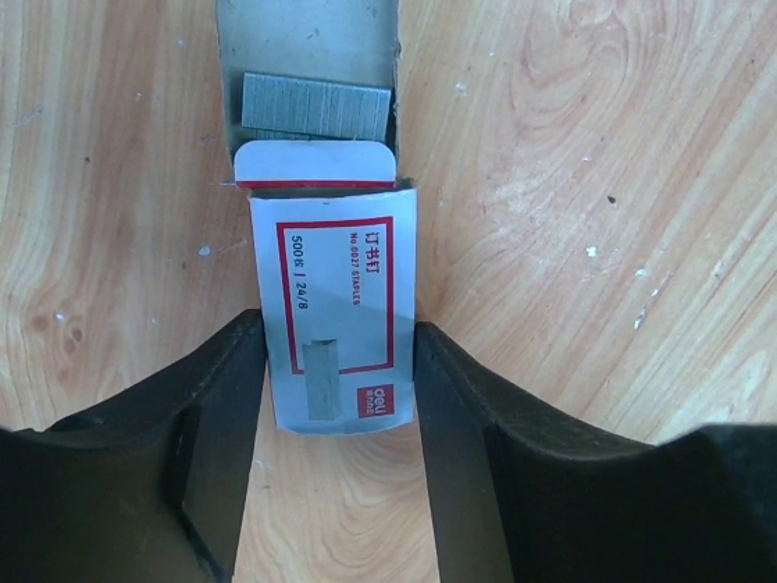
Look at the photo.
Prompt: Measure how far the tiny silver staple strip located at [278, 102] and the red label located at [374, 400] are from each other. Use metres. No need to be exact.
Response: 0.08 metres

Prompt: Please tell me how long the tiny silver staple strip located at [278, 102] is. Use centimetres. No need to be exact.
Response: 3 centimetres

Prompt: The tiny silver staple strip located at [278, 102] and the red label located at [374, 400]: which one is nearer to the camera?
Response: The tiny silver staple strip

